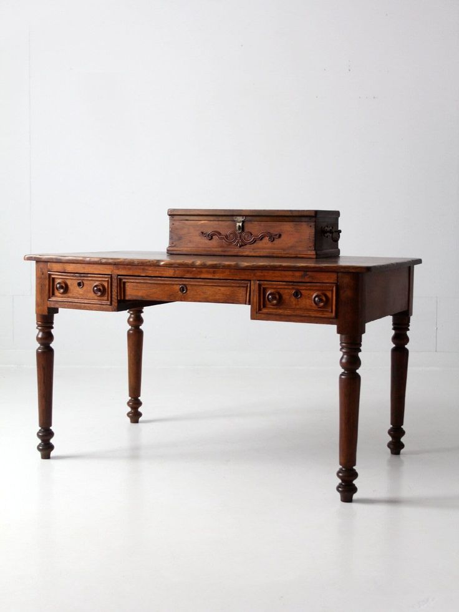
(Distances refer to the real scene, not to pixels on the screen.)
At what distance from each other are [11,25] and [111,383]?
2781mm

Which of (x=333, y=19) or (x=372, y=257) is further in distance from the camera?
(x=333, y=19)

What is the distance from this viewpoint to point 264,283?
10.9 ft

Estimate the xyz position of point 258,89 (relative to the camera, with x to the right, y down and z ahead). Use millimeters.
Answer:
(211, -1574, 5980)

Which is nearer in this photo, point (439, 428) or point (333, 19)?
point (439, 428)

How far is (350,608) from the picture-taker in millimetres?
2408

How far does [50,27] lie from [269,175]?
6.44ft

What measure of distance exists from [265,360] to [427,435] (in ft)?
6.71

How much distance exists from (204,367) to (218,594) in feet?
12.3

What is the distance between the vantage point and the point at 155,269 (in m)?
3.52

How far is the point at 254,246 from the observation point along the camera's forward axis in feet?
12.4

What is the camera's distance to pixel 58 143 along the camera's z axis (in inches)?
243

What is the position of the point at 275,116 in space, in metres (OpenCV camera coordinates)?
(0.33, -1.38, 5.99)

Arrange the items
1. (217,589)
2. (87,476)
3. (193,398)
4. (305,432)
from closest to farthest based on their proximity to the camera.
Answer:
(217,589), (87,476), (305,432), (193,398)

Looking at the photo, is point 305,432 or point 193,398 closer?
point 305,432

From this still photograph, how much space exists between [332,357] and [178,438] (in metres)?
2.19

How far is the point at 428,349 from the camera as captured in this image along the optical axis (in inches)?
240

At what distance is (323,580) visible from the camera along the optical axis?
259 cm

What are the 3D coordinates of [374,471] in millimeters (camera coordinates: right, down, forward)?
(650, 744, 3688)

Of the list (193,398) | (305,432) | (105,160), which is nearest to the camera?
(305,432)

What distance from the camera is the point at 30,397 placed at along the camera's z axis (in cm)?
520

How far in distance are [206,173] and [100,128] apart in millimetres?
861

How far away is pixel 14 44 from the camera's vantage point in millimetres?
6113
